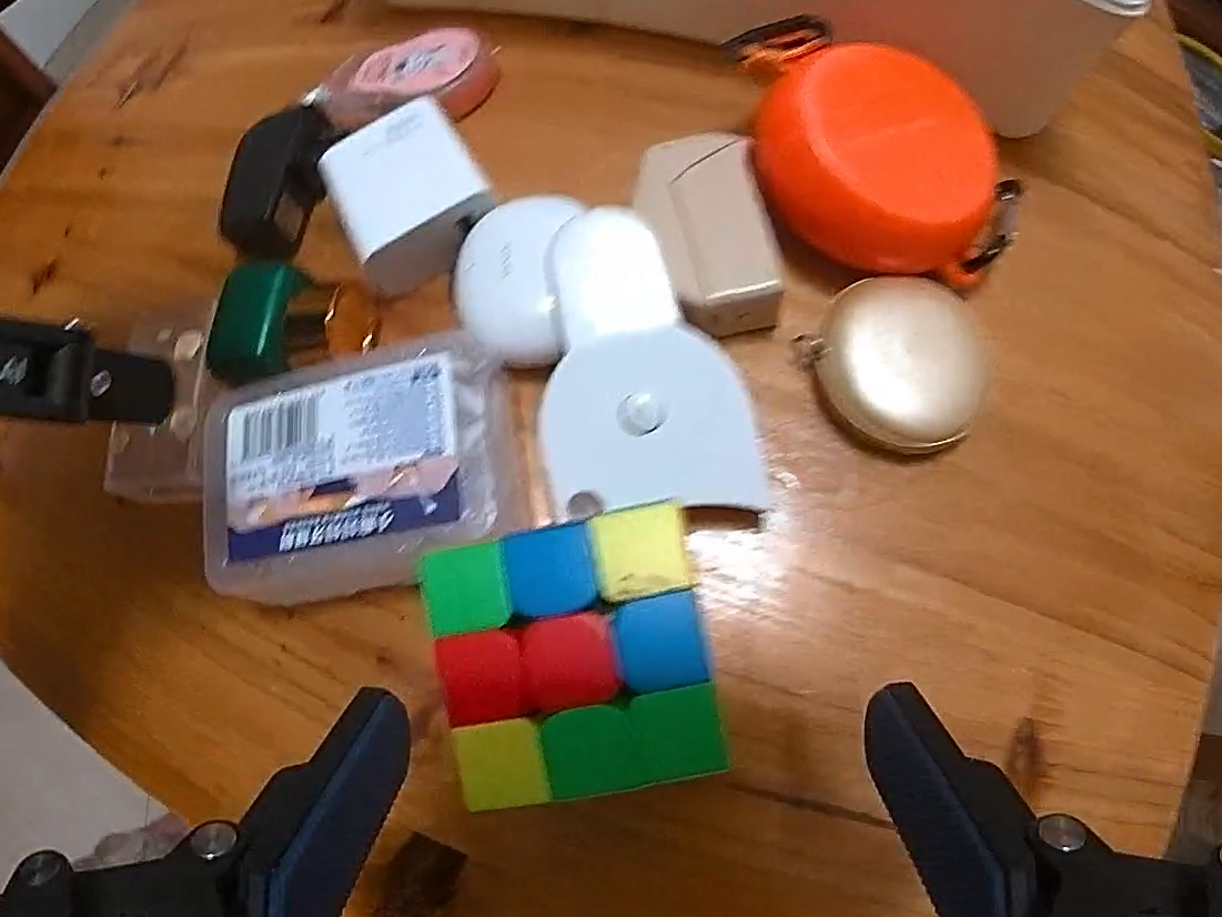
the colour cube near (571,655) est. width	50 mm.
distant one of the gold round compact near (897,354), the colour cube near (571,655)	The gold round compact.
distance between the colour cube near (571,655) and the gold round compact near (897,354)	116 mm.
